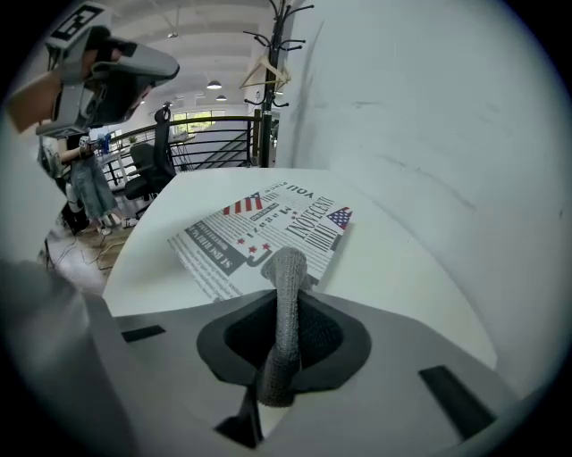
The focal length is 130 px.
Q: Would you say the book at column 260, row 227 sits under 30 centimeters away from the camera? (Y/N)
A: Y
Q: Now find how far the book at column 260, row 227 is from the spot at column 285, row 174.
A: 32.9 centimeters
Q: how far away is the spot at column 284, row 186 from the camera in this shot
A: 28.8 centimeters
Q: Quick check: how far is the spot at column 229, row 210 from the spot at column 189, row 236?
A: 7.1 centimeters
